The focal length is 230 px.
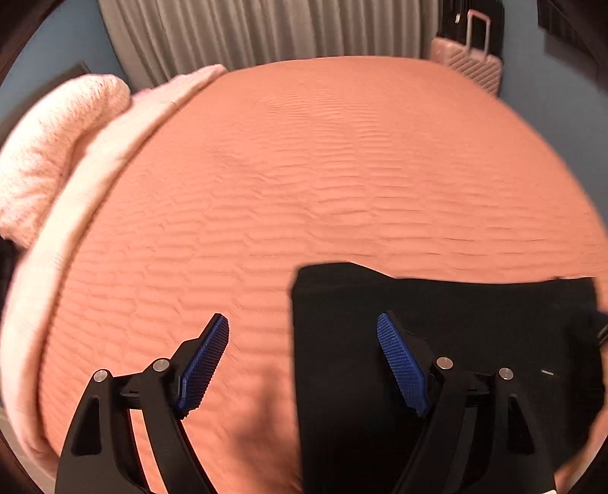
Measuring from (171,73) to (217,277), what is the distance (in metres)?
2.01

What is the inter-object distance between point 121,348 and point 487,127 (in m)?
0.91

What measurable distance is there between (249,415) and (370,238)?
0.24 meters

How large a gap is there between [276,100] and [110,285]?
0.61 m

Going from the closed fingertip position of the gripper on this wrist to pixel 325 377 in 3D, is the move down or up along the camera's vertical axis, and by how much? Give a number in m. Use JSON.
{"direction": "down", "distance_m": 0.067}

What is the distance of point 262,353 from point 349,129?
0.44m

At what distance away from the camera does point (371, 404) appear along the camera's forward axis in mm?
157

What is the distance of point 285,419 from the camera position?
173 millimetres

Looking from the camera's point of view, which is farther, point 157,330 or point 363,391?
point 157,330

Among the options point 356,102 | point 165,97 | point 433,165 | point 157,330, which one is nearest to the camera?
point 157,330

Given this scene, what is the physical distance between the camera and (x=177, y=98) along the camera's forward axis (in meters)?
0.69

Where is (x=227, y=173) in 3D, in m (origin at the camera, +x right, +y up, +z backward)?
(-0.140, 0.146, -0.394)

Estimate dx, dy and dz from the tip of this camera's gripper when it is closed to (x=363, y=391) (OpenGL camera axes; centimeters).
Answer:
(4.7, -7.6, -3.4)

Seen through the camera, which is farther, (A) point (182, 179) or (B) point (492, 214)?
(A) point (182, 179)

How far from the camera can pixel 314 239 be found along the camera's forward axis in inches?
11.28

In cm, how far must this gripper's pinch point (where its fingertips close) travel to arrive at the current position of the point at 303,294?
10.0

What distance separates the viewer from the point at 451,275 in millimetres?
241

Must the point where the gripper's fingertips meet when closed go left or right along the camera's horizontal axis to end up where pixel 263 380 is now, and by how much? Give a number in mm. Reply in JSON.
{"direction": "left", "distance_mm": 39}

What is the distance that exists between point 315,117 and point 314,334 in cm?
47.7

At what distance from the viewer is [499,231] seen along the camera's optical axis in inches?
10.60

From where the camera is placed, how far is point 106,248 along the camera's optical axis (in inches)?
12.86

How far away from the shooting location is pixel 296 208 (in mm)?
324

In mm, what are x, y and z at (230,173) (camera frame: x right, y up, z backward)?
(-134, 146, -394)

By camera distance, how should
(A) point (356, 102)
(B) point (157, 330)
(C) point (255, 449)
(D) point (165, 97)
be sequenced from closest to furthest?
1. (C) point (255, 449)
2. (B) point (157, 330)
3. (A) point (356, 102)
4. (D) point (165, 97)

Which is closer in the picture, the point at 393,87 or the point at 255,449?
the point at 255,449

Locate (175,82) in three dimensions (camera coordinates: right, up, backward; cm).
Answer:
(-69.9, 93.3, -88.0)

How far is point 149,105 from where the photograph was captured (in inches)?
28.25
